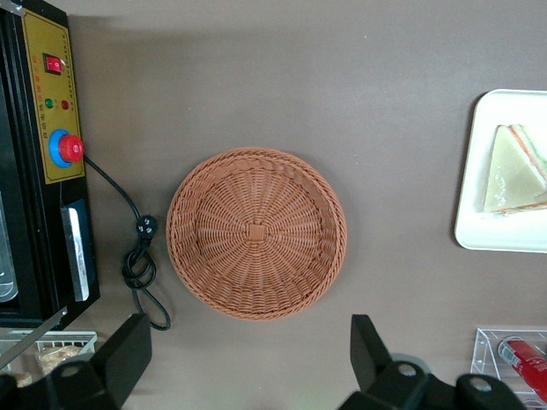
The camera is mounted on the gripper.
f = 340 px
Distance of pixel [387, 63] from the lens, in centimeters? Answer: 53.7 cm.
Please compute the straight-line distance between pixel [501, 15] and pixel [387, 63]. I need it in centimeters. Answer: 18.0 cm.
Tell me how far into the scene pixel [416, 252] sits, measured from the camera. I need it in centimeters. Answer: 60.1 cm.
